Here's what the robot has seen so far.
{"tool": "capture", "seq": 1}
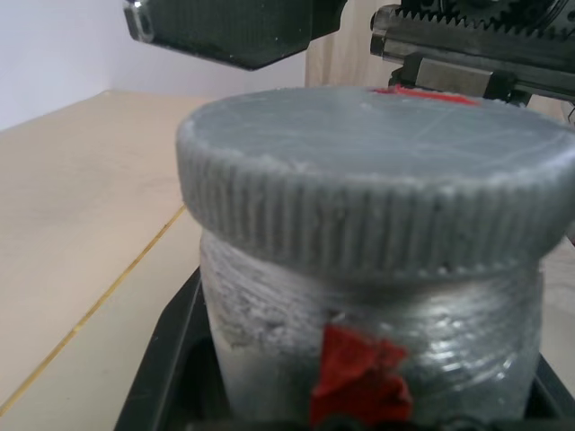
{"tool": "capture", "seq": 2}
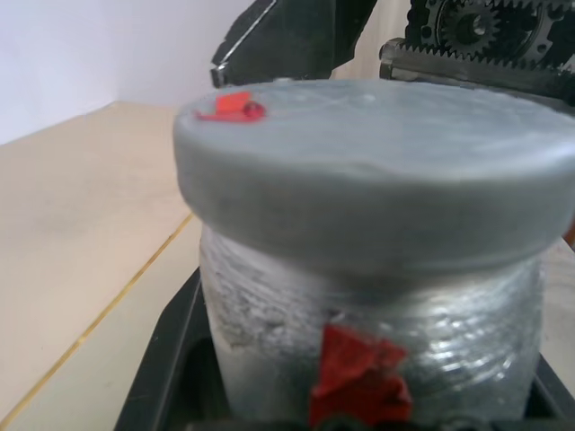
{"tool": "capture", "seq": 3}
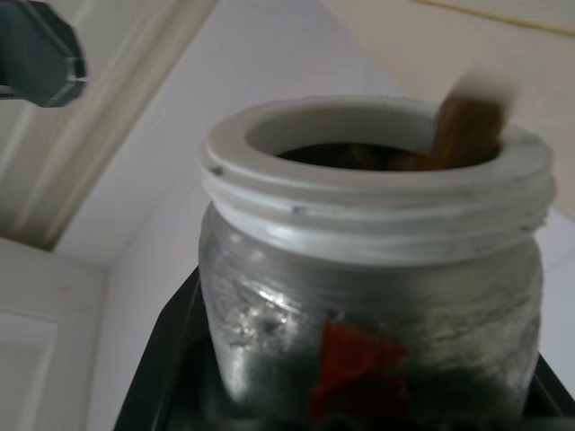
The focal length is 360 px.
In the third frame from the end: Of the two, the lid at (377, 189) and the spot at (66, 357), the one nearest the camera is the lid at (377, 189).
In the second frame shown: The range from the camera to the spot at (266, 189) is 6.7 cm.
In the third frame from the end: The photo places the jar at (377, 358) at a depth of 6.0 cm.
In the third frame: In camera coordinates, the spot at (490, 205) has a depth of 6.9 cm.
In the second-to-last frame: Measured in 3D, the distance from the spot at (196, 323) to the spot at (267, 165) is 3.3 cm.
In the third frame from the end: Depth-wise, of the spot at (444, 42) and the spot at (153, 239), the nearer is the spot at (444, 42).
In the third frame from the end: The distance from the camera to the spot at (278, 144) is 6.5 cm.
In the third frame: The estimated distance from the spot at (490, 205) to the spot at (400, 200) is 2.0 cm.
